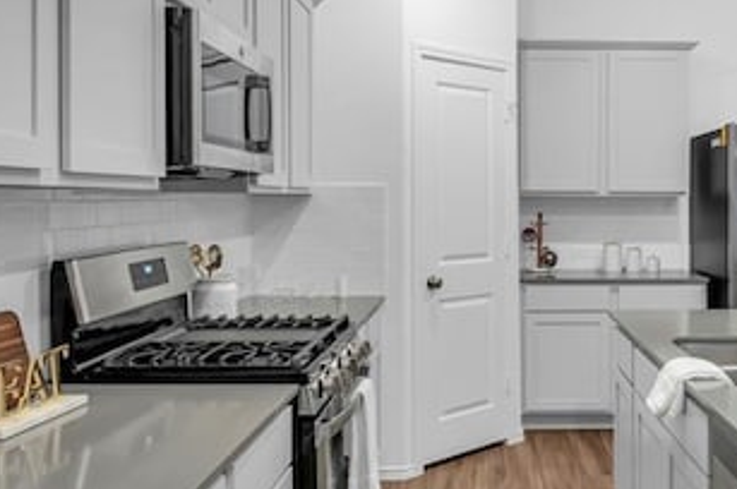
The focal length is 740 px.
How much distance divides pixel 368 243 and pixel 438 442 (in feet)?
3.49

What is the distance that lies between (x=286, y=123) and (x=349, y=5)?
1010mm

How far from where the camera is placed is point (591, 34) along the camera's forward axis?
462 cm

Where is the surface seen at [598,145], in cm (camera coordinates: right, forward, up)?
(140, 431, 60)

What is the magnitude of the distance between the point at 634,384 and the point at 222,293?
1512mm

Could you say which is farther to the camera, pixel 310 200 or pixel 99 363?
pixel 310 200

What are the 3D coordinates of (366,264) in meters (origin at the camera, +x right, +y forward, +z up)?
(0.01, 3.63, -0.09)

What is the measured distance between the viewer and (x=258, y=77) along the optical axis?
7.89 feet

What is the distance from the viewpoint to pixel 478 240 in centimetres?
386

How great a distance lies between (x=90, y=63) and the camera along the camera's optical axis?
1.52 m

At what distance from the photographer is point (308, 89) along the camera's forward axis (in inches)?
130

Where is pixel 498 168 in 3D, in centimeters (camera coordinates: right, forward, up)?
(70, 391, 41)

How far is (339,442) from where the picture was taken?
7.15ft

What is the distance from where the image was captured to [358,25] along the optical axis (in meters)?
3.62

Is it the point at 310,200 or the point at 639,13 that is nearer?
the point at 310,200

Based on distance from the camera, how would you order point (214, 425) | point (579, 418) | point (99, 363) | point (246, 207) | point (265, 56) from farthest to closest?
point (579, 418)
point (246, 207)
point (265, 56)
point (99, 363)
point (214, 425)

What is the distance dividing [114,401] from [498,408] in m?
2.57

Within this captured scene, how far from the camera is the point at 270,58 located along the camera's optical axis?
258 cm

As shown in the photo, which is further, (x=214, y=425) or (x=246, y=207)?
(x=246, y=207)

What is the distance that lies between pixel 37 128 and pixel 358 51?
2.42 meters

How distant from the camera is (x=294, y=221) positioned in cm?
366

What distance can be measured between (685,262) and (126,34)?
3.88 m

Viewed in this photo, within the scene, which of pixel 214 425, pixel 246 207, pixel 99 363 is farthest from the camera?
pixel 246 207
